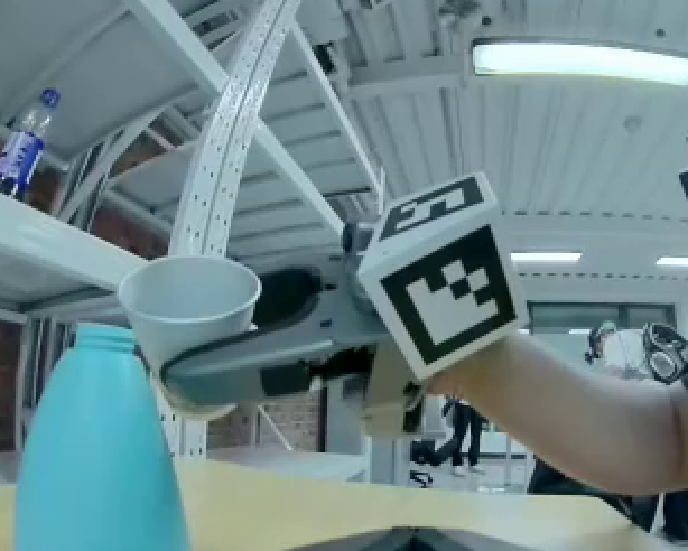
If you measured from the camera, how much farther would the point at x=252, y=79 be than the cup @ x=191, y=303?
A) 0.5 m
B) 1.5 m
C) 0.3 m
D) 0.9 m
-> A)
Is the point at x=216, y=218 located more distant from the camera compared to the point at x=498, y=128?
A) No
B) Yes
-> A)
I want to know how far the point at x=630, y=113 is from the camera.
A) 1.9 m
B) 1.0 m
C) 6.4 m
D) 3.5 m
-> A)
